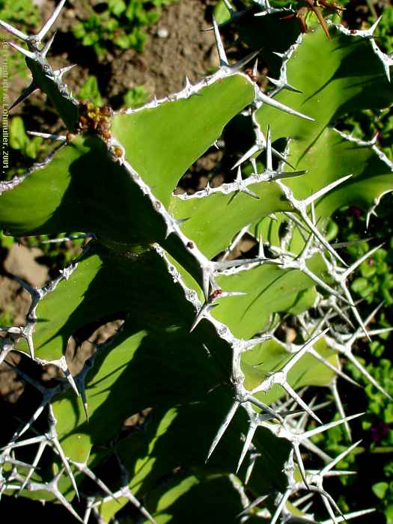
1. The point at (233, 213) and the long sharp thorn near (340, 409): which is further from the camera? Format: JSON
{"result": "long sharp thorn near (340, 409)"}
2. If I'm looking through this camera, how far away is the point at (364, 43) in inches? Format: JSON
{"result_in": 10.7}
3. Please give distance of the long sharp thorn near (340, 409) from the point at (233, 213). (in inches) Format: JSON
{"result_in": 5.4}
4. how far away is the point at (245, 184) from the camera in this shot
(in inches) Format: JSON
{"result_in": 9.6}
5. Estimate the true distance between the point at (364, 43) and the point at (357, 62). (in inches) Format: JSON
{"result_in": 0.3}
